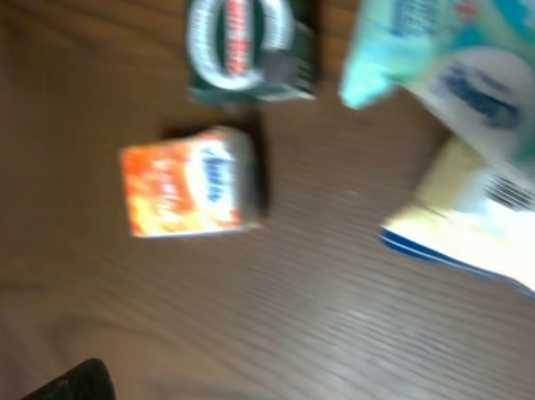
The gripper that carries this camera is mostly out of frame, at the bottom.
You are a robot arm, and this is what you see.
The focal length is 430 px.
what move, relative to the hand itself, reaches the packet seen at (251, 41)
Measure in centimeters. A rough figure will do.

Approximately 3 cm to the left, 7 cm up and 15 cm forward.

